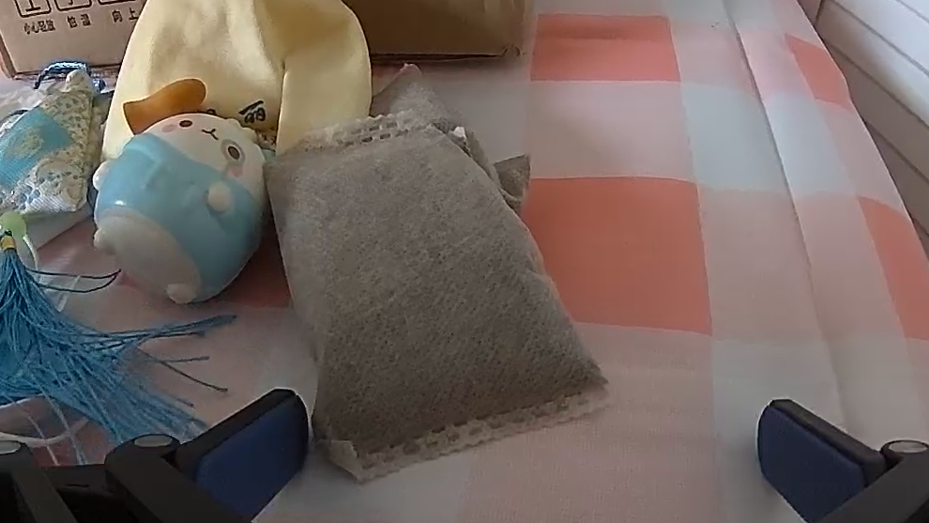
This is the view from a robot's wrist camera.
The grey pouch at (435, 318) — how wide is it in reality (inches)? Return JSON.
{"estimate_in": 2.2}

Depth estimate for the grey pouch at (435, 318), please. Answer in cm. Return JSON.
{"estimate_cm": 14.8}

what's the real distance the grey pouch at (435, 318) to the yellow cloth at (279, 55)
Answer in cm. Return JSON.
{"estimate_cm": 10.4}

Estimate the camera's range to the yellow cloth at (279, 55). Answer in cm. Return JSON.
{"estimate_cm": 19.6}

